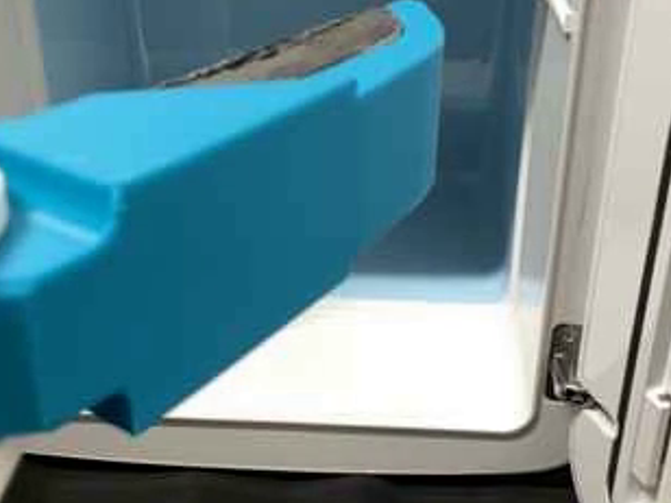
The surface at (580, 77) sits 29.2 centimetres from the camera.
The straight-line distance between the surface at (303, 484) and the surface at (410, 258) is 13.4 centimetres.
Along the camera's viewing axis, the surface at (550, 432) is 37.1 centimetres out.
Judging by eye, the surface at (615, 231) is 30.1 centimetres from the camera.
The distance between the lens and the surface at (473, 345) is 41.8 centimetres.
Given the surface at (255, 401) and the surface at (410, 258), the farther one from the lens is the surface at (410, 258).
The distance of the surface at (580, 77) from the surface at (473, 345) is about 15.9 centimetres.
The distance between the lens and the surface at (303, 484) is 39.1 centimetres.
